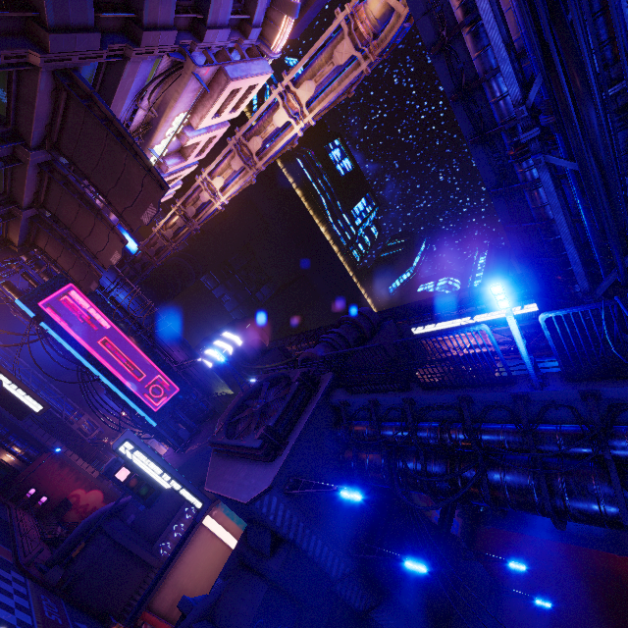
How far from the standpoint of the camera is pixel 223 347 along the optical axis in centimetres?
5991

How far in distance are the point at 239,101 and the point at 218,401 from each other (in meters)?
25.0

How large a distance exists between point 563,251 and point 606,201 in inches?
269

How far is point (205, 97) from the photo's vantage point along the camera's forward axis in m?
14.1

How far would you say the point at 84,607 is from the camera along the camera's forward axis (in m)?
21.1

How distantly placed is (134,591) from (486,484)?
27661mm

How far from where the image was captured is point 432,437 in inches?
420

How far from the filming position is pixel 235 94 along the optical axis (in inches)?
583

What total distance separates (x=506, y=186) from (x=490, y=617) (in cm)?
2522

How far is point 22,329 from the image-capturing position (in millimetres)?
51562

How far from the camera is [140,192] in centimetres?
1184

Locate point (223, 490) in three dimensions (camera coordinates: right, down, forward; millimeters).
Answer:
(-3555, 6898, 12297)

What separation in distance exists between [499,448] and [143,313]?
85.5ft

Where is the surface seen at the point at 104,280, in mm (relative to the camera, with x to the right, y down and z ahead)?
(-16836, -2721, 25234)

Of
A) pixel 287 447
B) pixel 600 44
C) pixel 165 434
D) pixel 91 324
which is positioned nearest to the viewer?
pixel 600 44

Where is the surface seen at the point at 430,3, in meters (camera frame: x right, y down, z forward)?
(3.50, -9.35, 9.45)

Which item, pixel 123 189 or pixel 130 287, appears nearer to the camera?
pixel 123 189

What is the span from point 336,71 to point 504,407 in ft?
59.1

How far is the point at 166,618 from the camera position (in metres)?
25.2

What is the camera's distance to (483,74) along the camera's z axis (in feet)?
30.3

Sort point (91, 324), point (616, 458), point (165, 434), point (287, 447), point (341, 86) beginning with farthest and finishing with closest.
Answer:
point (165, 434)
point (91, 324)
point (341, 86)
point (287, 447)
point (616, 458)

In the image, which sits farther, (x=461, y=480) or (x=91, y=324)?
(x=91, y=324)

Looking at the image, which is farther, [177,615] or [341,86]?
[177,615]
